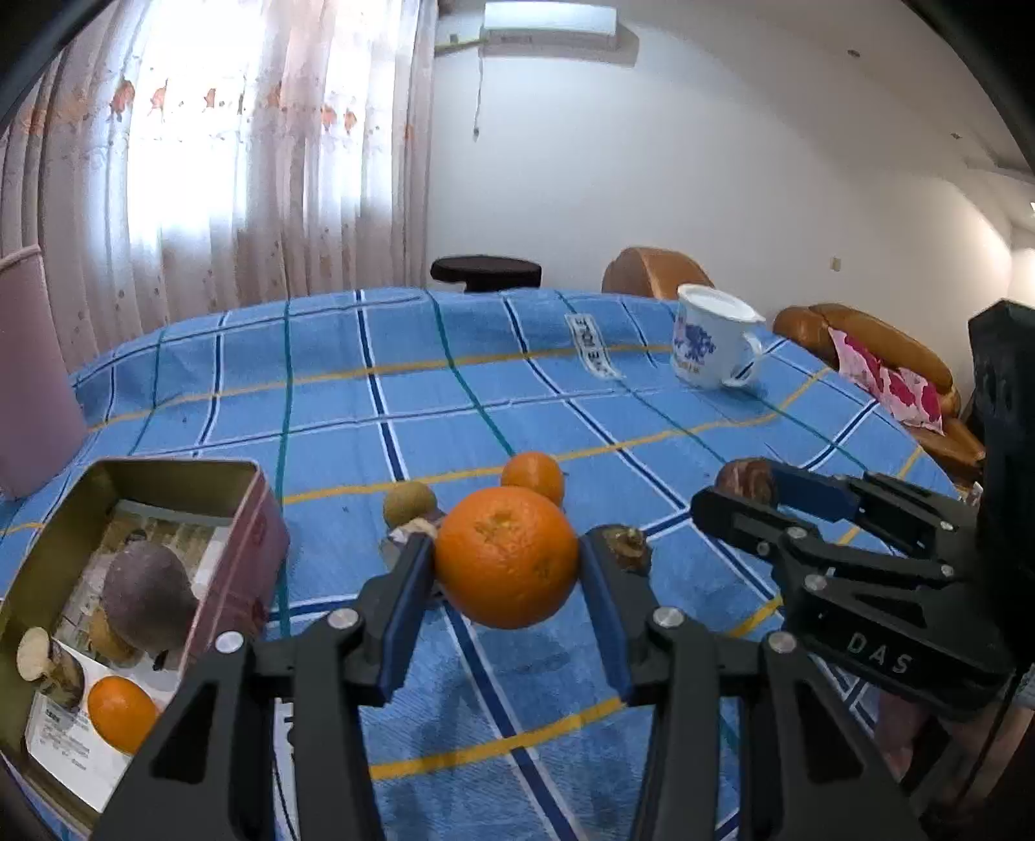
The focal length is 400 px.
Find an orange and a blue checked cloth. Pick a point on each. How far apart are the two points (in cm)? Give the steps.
Orange: at (504, 547), depth ≈ 10.8 cm
Blue checked cloth: at (504, 734), depth ≈ 11.8 cm
Gap across the image ≈ 7.9 cm
Depth gap = 11.8 - 10.8 = 1.0 cm
Total distance = √(gap across the image² + depth gap²) = √(7.9² + 1.0²) = 8.0 cm
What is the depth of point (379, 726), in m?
0.115
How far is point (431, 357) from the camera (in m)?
0.367
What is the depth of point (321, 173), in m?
1.197
